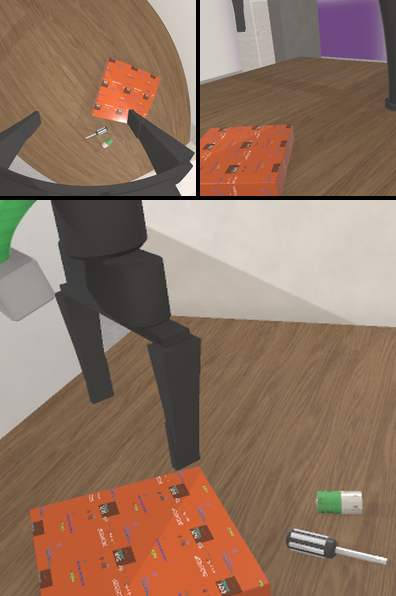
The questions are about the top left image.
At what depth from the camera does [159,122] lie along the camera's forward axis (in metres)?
0.45

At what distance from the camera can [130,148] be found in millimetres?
489

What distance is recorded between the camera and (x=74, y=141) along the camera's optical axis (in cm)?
44.0

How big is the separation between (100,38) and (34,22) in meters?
0.27

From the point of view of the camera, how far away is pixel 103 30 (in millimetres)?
307

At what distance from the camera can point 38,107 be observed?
0.37 meters

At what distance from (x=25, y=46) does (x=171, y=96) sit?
68.3 cm

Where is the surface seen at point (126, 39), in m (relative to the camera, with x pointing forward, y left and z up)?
(0.322, -0.109, 0.213)

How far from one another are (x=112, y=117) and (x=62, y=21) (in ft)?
1.30

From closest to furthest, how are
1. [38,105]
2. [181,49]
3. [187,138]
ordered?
[38,105], [181,49], [187,138]

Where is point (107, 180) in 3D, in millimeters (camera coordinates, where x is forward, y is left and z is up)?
(592, -85, -613)

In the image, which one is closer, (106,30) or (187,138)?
(106,30)

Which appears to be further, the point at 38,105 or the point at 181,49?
the point at 181,49

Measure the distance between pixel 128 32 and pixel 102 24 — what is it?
101 millimetres

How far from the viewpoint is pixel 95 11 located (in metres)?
0.28

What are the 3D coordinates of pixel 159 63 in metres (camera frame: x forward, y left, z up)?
(0.360, -0.260, 0.140)

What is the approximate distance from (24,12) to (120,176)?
110.3 centimetres

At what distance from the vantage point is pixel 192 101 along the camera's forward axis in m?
0.59

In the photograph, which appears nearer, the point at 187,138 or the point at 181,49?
the point at 181,49

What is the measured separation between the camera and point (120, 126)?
1.421ft

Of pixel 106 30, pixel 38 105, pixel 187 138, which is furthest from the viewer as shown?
pixel 187 138

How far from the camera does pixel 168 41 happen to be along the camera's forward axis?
1.083 feet

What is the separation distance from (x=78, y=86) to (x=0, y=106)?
44.1cm
